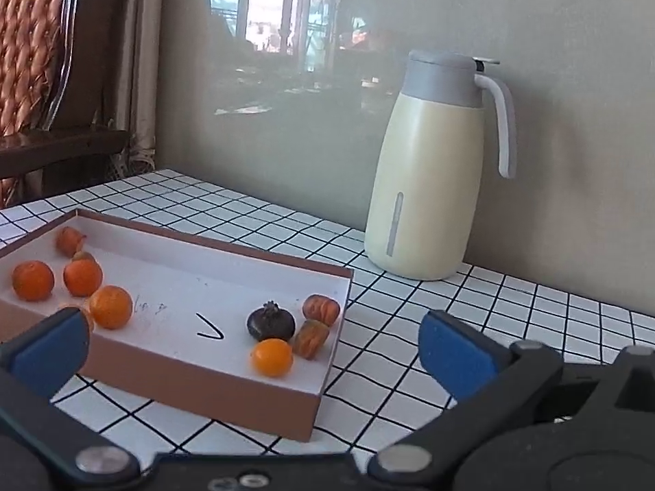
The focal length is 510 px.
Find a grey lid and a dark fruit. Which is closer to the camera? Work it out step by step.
Grey lid: pixel (440, 78), depth: about 54.4 cm
Dark fruit: pixel (269, 322), depth: about 44.3 cm
Compare the depths: 44.3 < 54.4
Closer to the camera: dark fruit
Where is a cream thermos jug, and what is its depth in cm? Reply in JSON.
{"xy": [433, 146], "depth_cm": 56.0}
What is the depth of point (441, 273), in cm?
59.5
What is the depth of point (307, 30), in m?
0.776
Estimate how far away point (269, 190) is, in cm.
87.2
